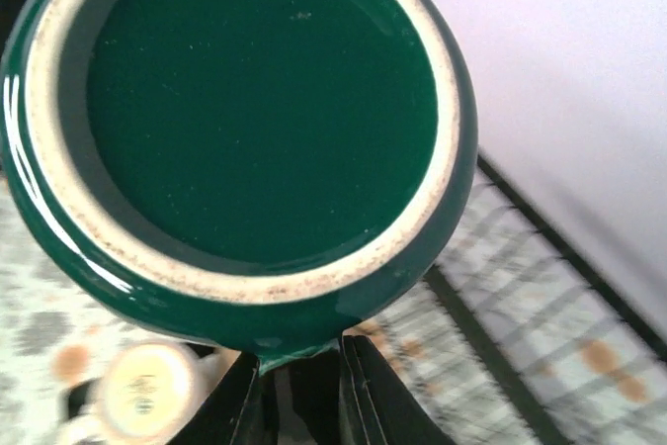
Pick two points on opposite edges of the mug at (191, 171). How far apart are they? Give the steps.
Actual span ≈ 7.8 cm
Edge pixels: (5, 171), (473, 171)
Span in pixels = 473 − 5 = 468 px
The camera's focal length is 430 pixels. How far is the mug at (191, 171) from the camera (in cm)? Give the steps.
Distance from the camera = focal length × actual span / span in pixels = 430 × 7.8 / 468 = 7.2 cm
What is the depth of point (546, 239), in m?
0.30
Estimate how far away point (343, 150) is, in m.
0.08
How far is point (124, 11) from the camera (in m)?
0.08
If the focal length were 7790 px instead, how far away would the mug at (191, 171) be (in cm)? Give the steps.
Distance from the camera = focal length × actual span / span in pixels = 7790 × 7.8 / 468 = 129.8 cm
